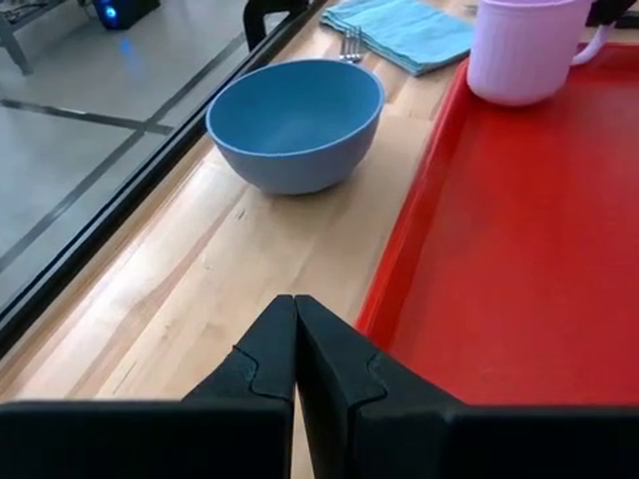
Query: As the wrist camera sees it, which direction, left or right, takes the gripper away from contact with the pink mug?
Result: left
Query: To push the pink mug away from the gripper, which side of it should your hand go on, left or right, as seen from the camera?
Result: left
